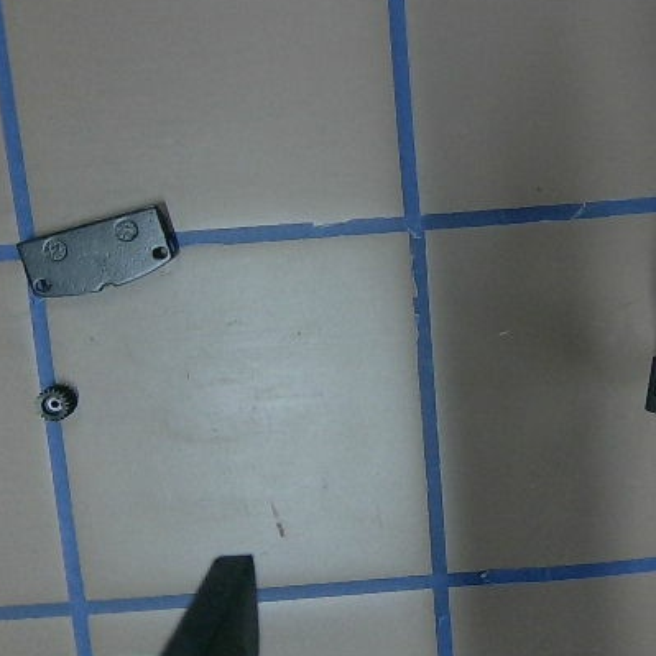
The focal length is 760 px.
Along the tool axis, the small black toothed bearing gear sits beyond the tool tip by 31.5 cm.
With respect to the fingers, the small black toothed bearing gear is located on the left.
